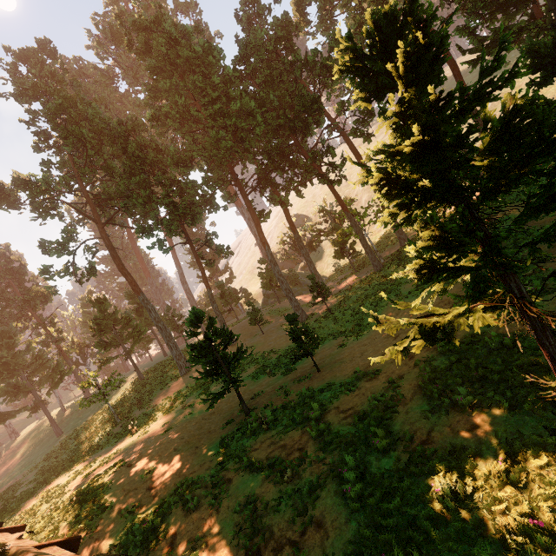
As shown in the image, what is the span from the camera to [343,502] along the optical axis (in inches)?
270

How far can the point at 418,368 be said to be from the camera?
33.3 ft

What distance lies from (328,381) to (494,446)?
313 inches

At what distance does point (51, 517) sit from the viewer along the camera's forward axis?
1304cm

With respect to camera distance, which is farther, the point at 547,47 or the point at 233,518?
the point at 547,47

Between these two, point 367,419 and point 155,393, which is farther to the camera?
point 155,393

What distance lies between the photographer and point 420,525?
18.2 ft

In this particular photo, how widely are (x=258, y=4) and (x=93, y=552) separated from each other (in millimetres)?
41723

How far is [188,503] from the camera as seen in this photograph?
31.5 feet

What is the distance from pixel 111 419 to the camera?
26.9 meters

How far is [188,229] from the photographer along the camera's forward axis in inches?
1991

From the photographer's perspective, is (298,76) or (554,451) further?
(298,76)

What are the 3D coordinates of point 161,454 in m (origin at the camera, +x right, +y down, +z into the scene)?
(-5.96, 9.01, 14.17)

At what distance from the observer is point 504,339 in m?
8.98

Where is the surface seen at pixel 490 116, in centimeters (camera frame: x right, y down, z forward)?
(402, -305, 526)

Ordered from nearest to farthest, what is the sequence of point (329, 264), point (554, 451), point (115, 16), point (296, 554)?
1. point (554, 451)
2. point (296, 554)
3. point (115, 16)
4. point (329, 264)

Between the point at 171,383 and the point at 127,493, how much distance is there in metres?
15.6

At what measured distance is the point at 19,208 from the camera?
2542 cm

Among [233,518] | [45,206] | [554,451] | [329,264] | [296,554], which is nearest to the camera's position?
[554,451]

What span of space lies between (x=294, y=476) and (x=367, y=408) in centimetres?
320

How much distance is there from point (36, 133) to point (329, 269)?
122ft

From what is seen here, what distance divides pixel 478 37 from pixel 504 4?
273cm

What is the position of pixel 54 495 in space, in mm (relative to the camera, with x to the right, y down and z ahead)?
(-13277, 12916, 16500)
